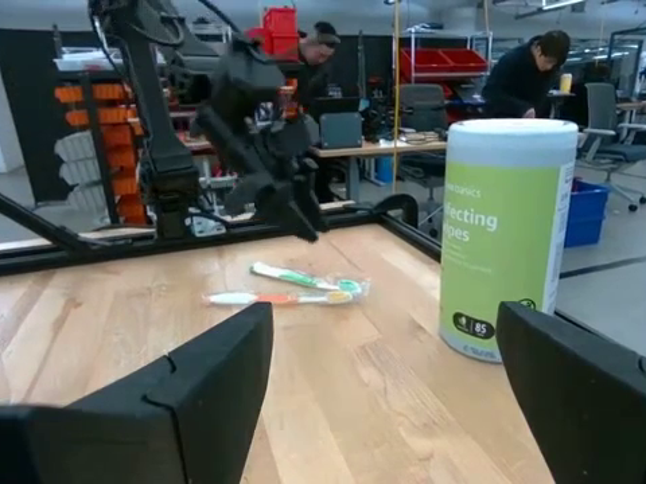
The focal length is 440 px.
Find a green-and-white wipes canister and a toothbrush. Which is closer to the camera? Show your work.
Green-and-white wipes canister: pixel (509, 170), depth ≈ 34.0 cm
Toothbrush: pixel (261, 269), depth ≈ 63.3 cm
Depths: 34.0 < 63.3
Answer: green-and-white wipes canister
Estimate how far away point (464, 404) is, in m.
0.36
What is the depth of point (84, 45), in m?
3.56
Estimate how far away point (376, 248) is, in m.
0.72
